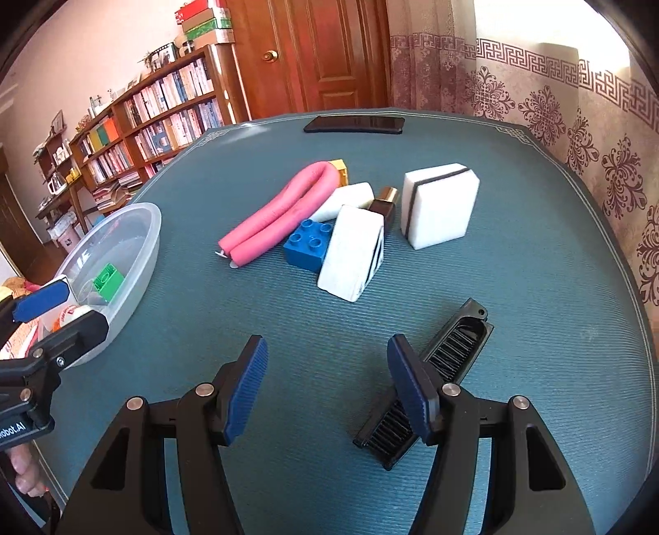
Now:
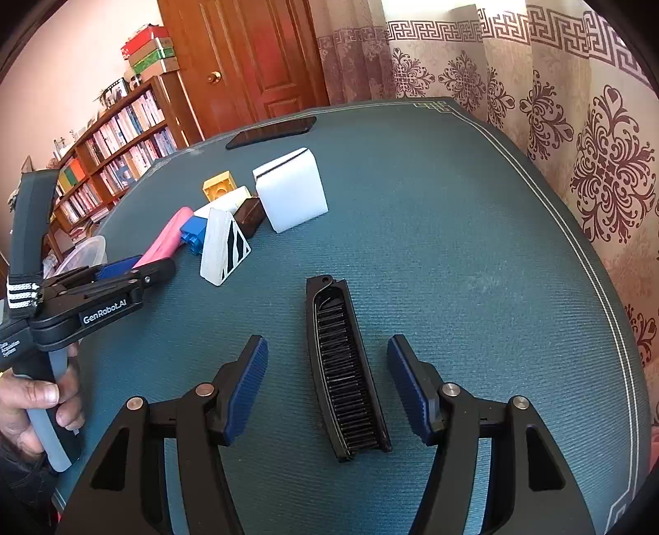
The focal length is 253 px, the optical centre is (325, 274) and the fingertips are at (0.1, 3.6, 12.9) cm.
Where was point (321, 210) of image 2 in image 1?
[460, 232]
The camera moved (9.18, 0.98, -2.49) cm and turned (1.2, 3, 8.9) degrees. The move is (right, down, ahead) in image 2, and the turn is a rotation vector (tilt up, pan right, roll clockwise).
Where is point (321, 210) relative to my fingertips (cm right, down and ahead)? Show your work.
Match in image 1: (460, 232)
Lens distortion: too large to triangulate
Estimated depth ≈ 20.4 cm
Right of the camera = (x - centre x) · depth / focal length = (321 - 325) · 20.4 / 253 = -0.3 cm
Down from the camera = (y - centre y) · depth / focal length = (210 - 274) · 20.4 / 253 = -5.2 cm
Offset = (right, down, depth) - fingertips = (-0.3, -5.2, 20.4) - (0.1, 3.6, 12.9) = (-0.4, -8.8, 7.5) cm
Is that point where the fingertips would close? no
